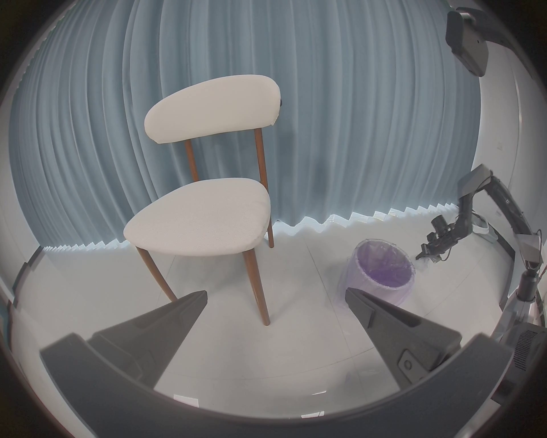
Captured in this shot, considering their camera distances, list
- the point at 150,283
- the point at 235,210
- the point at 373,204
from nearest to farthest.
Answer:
the point at 235,210 < the point at 150,283 < the point at 373,204

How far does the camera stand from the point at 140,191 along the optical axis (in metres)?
0.65

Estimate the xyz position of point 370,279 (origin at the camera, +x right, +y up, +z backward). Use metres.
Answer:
(0.291, -0.180, -0.376)

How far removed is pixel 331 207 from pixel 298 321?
0.75 meters

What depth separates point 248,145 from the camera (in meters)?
0.67

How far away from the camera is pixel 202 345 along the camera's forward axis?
0.41 m

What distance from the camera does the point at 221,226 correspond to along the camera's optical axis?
11.31 inches

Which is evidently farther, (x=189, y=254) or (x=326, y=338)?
(x=326, y=338)

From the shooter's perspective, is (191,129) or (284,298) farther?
(284,298)

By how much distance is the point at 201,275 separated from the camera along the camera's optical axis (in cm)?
67.5

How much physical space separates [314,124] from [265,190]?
0.51 metres

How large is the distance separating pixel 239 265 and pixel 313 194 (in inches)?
23.82

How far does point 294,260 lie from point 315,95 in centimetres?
84.2

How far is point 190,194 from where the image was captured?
420 millimetres

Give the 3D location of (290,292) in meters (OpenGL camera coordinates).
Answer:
(0.076, -0.322, -0.608)

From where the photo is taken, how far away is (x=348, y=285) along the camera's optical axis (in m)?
0.48

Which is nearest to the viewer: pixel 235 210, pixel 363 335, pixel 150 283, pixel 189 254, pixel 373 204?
pixel 189 254

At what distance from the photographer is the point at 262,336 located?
45.6 cm

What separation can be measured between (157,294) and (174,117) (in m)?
0.77

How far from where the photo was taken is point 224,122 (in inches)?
16.48

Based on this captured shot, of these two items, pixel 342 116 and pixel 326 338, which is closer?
pixel 326 338

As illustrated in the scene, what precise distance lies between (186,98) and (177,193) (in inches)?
12.32

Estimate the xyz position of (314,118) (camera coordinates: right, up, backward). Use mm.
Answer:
(210, 507, -647)
